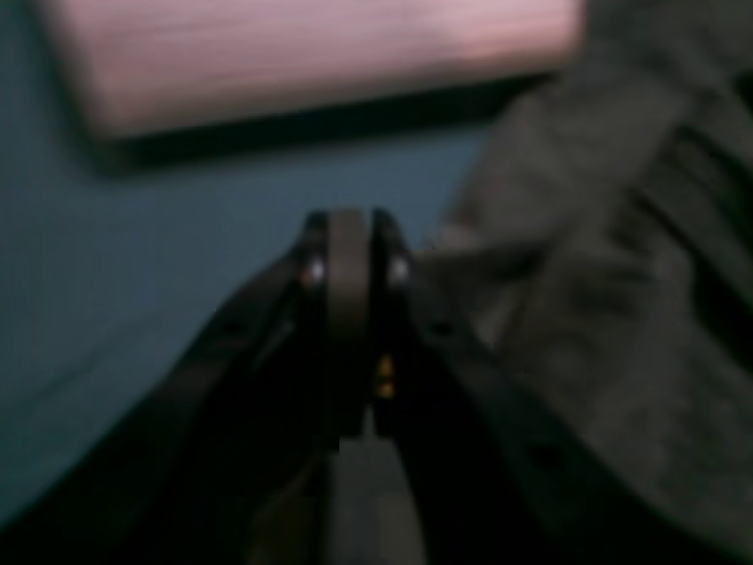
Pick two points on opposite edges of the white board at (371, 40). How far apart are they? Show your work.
True size ≈ 14.0 cm
Edges: (54, 40), (579, 40)
Apparent size = 579 - 54 = 525 px
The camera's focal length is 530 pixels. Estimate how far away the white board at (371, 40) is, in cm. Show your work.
Distance from the camera = focal length × true size / apparent size = 530 × 14.0 / 525 = 14.1 cm
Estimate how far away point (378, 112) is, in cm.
14.2
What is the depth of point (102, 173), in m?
0.143
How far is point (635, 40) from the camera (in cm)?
14.1
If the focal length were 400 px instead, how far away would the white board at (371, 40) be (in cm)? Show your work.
Distance from the camera = focal length × true size / apparent size = 400 × 14.0 / 525 = 10.7 cm
